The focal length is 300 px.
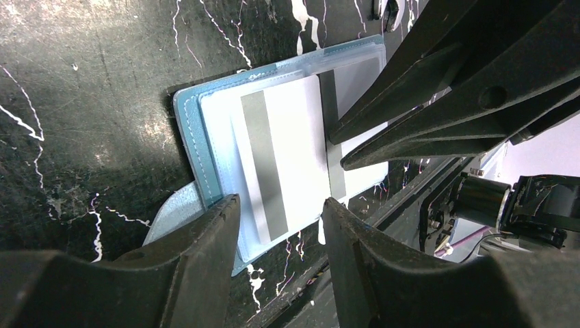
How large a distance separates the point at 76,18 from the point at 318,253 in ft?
0.647

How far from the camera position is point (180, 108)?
120 millimetres

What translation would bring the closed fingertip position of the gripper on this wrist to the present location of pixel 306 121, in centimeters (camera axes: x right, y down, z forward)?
(1.4, -4.3, 1.3)

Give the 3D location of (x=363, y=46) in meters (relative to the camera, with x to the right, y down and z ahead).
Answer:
(0.052, -0.078, 0.192)

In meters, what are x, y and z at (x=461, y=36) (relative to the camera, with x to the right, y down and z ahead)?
(0.075, -0.056, 0.124)

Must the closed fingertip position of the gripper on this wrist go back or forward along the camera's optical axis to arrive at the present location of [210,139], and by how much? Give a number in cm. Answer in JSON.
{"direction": "back", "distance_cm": 1.9}

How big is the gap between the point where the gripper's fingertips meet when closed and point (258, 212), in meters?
0.017

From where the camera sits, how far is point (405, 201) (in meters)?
0.324

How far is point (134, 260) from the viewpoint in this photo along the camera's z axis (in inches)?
2.73

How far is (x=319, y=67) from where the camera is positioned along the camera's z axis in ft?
0.541

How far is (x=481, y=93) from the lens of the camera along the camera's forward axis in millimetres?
113

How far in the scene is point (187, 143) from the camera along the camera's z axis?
0.126 m

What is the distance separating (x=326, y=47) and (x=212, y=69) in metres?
0.081

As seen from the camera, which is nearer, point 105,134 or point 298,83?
point 105,134

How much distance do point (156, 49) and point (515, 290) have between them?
0.128 m

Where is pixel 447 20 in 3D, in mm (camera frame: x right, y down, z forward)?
(66, -60, 119)

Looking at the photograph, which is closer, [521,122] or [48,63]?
[48,63]

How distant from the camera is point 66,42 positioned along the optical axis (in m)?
0.096

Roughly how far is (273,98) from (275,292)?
0.432 ft

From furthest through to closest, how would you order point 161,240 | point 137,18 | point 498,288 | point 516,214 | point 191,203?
point 516,214 > point 191,203 > point 137,18 > point 161,240 > point 498,288

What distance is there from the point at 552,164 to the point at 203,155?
0.700m

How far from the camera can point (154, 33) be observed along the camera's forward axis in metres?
0.114

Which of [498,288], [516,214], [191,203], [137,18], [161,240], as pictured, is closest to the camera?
[498,288]

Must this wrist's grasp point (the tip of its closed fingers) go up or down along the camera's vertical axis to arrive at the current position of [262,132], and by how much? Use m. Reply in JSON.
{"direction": "up", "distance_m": 0.035}

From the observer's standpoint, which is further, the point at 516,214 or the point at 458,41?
the point at 516,214

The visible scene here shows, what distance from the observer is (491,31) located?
5.00 inches

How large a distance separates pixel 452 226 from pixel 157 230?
0.451 metres
